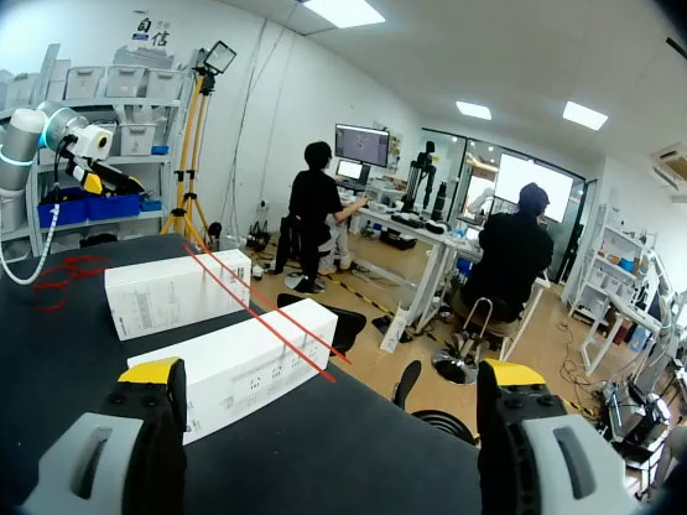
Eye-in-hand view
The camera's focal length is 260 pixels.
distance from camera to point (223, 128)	2.19 m.
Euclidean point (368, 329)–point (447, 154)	5.03 m.
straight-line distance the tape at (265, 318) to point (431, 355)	1.65 m.
